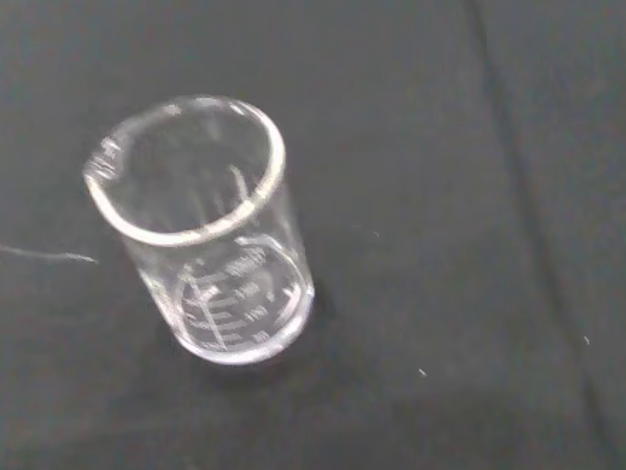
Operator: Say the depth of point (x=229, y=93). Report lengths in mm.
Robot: Approx. 465 mm.
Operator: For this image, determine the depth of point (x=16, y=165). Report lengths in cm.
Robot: Approx. 45.6 cm.
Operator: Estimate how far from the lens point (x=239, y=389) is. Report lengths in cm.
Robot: Approx. 36.2 cm.
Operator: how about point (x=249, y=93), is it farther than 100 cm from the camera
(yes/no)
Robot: No.
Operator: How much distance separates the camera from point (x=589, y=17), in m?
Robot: Approx. 0.459 m.
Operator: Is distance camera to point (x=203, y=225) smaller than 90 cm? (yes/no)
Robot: Yes.
